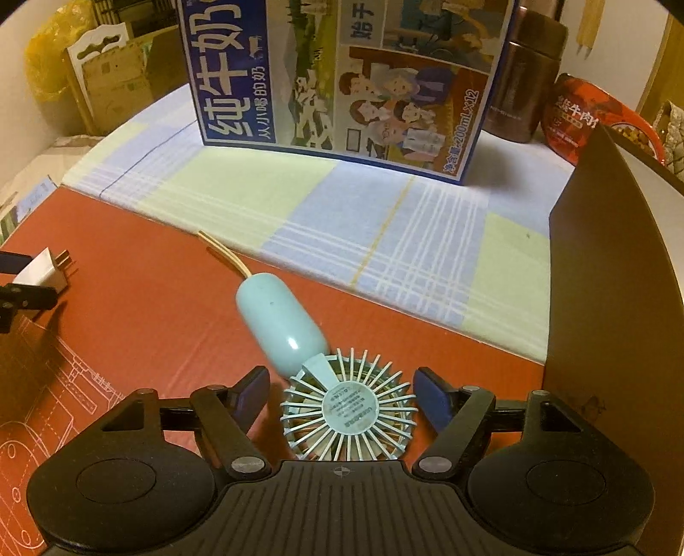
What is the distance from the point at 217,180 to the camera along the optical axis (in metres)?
0.269

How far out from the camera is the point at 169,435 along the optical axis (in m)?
0.134

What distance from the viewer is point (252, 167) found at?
28.1 cm

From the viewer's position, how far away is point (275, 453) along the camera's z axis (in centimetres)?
14.9

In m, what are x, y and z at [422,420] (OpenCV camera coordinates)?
(0.041, 0.062, 0.149)

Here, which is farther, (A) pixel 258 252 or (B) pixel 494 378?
(A) pixel 258 252

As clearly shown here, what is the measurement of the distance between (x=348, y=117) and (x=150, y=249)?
19.9cm

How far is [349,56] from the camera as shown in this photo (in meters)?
0.199

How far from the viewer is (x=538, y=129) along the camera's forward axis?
0.387m

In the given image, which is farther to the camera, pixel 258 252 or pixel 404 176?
pixel 404 176

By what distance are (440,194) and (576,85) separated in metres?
0.311

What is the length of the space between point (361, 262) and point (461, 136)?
145mm

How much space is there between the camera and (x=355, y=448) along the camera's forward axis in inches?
4.45

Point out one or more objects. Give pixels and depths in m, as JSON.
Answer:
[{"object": "brown box", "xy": [615, 273], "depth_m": 0.125}, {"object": "little teal fan", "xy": [349, 413], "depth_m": 0.118}]

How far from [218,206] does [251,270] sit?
0.260 feet

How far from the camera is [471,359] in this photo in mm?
185

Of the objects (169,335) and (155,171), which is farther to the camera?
(155,171)

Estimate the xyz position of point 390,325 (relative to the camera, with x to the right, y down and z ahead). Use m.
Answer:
(0.031, 0.018, 0.196)
